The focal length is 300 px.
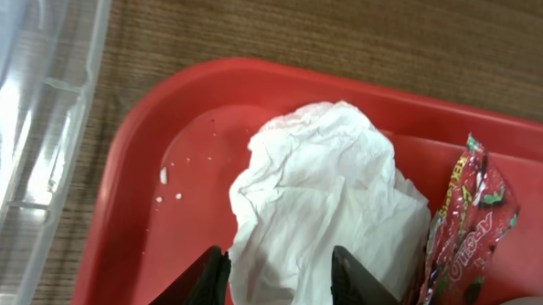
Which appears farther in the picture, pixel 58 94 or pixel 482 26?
pixel 482 26

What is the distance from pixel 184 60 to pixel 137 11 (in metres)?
0.03

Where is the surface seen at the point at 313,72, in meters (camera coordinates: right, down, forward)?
(0.017, -0.033, 0.124)

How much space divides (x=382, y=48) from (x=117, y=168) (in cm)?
13.7

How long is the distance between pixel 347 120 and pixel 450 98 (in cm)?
7.5

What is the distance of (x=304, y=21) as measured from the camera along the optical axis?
150 mm

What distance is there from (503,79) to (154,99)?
0.18 meters

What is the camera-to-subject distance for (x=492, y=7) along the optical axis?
173 millimetres

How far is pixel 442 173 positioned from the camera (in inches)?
5.64

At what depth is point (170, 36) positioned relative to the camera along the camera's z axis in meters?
0.14

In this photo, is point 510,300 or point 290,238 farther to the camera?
point 510,300

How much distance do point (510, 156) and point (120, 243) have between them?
0.19m

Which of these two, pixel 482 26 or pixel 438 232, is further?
pixel 482 26

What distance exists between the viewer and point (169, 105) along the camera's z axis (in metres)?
0.12

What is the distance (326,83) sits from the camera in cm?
12.4

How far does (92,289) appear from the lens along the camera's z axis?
0.10m

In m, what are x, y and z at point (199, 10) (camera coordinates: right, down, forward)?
(-0.034, -0.067, 0.141)

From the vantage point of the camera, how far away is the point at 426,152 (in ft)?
0.47

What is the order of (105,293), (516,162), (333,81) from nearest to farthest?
(105,293) < (333,81) < (516,162)

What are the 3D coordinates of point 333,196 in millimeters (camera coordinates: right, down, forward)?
(24, 17, 113)

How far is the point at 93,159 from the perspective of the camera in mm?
120

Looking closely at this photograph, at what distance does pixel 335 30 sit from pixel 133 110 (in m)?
0.10

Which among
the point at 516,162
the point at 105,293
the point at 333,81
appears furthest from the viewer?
the point at 516,162
